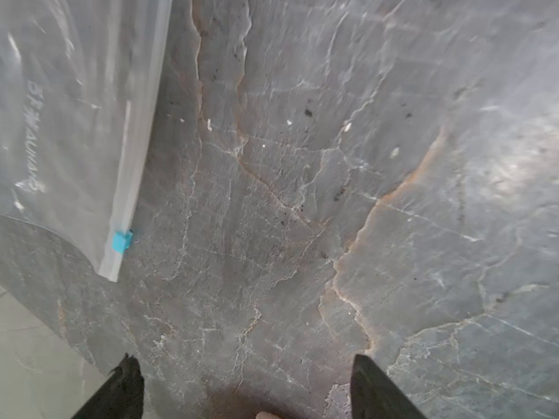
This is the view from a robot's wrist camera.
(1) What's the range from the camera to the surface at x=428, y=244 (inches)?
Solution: The surface at x=428, y=244 sits 4.9 inches from the camera.
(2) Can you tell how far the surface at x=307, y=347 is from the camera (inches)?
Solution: Looking through the camera, the surface at x=307, y=347 is about 6.8 inches away.
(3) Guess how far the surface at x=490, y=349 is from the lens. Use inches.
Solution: The surface at x=490, y=349 is at a depth of 5.4 inches.
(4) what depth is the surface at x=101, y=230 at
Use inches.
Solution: The surface at x=101, y=230 sits 7.3 inches from the camera.
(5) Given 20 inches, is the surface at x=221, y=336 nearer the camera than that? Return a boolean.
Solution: true
